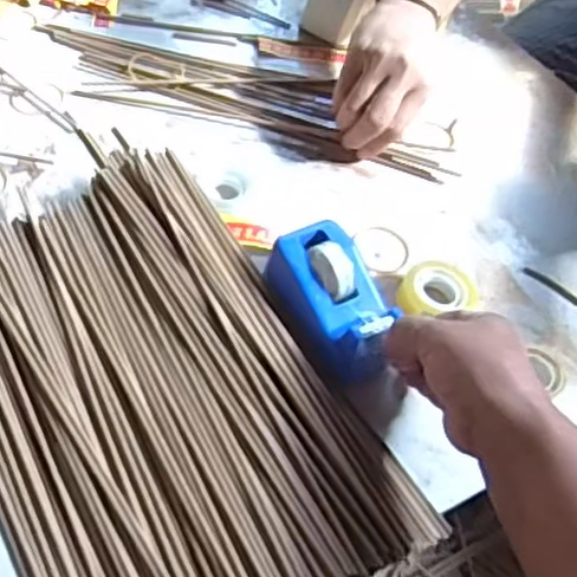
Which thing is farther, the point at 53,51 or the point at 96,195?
the point at 53,51

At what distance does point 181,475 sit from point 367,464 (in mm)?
112

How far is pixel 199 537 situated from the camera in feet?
1.410

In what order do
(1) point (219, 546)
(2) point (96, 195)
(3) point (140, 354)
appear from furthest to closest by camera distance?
1. (2) point (96, 195)
2. (3) point (140, 354)
3. (1) point (219, 546)

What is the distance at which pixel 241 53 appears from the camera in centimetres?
69.7

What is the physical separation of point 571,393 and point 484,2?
725 mm

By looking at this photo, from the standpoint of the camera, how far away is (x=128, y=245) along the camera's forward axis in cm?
52.2

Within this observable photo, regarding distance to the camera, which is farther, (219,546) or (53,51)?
(53,51)

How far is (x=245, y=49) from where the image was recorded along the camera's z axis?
0.702 metres

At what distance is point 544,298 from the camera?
59.9 cm

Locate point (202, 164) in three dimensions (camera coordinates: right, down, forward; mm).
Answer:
(-70, -98, 610)

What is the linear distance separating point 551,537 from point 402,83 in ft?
1.159

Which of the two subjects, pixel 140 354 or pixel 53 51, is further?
pixel 53 51

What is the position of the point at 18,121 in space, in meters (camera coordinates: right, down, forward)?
(-0.223, -0.139, 0.609)

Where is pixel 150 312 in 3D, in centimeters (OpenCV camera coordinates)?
(-9.1, 1.6, 49.8)

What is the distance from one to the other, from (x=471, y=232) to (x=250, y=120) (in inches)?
7.82

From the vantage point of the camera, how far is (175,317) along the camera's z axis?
0.496 m

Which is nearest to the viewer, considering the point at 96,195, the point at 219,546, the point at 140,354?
the point at 219,546

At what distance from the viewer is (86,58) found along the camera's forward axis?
0.662 meters

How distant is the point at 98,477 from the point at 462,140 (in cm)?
42.0

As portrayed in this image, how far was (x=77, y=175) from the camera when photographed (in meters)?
0.585

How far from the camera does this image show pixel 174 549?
0.427 meters

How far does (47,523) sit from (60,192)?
0.840 ft
